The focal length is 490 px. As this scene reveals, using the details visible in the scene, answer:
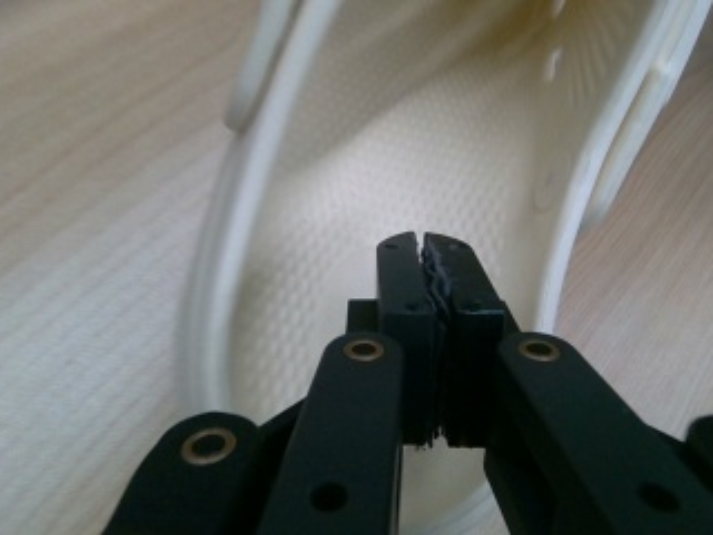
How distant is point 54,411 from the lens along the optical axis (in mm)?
130

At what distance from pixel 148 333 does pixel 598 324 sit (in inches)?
5.89

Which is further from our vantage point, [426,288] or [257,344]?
[257,344]

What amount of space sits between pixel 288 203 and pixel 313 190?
1.0 cm

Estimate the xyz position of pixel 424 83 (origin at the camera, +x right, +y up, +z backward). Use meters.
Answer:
(0.026, 0.070, -0.182)

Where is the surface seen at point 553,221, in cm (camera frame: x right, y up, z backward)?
(7.3, 1.7, -17.6)

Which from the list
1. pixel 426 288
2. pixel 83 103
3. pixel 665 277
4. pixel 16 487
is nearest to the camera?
pixel 426 288

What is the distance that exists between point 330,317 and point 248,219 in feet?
0.124

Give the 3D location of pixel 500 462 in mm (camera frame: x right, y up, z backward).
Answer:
(23, -31, -76)

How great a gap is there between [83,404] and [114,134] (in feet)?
0.266

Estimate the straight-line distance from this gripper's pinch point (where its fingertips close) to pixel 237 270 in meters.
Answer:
0.055

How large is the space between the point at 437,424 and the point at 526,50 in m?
0.169

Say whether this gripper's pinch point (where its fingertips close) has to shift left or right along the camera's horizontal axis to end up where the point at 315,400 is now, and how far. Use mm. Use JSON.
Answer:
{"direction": "left", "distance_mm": 19}

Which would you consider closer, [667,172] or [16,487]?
[16,487]

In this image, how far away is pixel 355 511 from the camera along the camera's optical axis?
0.049m

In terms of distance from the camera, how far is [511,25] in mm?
195

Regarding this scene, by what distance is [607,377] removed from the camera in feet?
0.545

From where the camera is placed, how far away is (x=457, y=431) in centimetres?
8.5

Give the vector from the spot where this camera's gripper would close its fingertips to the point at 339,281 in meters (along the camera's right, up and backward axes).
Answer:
(-0.019, -0.003, -0.040)

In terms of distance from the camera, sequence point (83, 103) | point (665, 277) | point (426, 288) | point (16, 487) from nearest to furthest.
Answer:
point (426, 288) → point (16, 487) → point (83, 103) → point (665, 277)

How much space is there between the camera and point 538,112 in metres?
0.189

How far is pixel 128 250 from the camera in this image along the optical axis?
144mm

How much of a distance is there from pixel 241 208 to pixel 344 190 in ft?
0.121

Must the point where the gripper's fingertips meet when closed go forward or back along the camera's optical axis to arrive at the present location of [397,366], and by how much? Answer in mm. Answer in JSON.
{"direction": "back", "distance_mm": 40}

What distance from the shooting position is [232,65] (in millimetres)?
168

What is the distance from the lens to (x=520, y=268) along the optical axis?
0.170 m

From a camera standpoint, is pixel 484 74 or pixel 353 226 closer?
pixel 353 226
